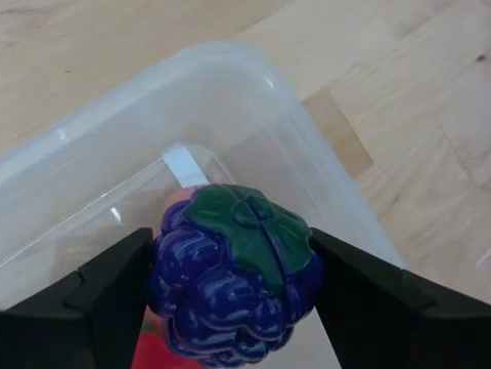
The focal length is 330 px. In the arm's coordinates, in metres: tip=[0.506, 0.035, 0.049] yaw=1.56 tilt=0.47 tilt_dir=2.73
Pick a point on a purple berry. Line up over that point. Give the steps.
Purple berry: at (233, 269)
Going straight down, the gripper lands at: (230, 245)
Offset right in the image ≈ -0.008 m
Offset up in the image ≈ -0.002 m
Image right, in the arm's axes = (cos(yaw), sin(yaw)) = (cos(1.56), sin(1.56)) = (0.011, 1.000)
Image up, in the arm's axes = (-sin(yaw), cos(yaw)) = (-1.000, 0.011)
Move = offset right · image right + offset up · image up = -0.008 · (0.011, 1.000) + (-0.002) · (-1.000, 0.011) = (0.002, -0.008) m
Goal = tip + move = (0.506, 0.035) + (0.002, -0.008) = (0.508, 0.027) m
Length of the move = √(0.002² + (-0.008)²) = 0.008 m
Lined up already (within 0.02 m)? 0.008 < 0.02, so yes
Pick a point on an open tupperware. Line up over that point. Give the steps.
Open tupperware: at (24, 195)
Going straight down, the gripper lands at: (230, 245)
Offset right in the image ≈ -0.079 m
Offset up in the image ≈ 0.018 m
Image right, in the arm's axes = (cos(yaw), sin(yaw)) = (cos(1.56), sin(1.56)) = (0.011, 1.000)
Image up, in the arm's axes = (-sin(yaw), cos(yaw)) = (-1.000, 0.011)
Move = offset right · image right + offset up · image up = -0.079 · (0.011, 1.000) + 0.018 · (-1.000, 0.011) = (-0.019, -0.079) m
Goal = tip + move = (0.506, 0.035) + (-0.019, -0.079) = (0.487, -0.044) m
Length of the move = √((-0.019)² + (-0.079)²) = 0.081 m
Lined up already (within 0.02 m)? 0.081 ≥ 0.02, so no
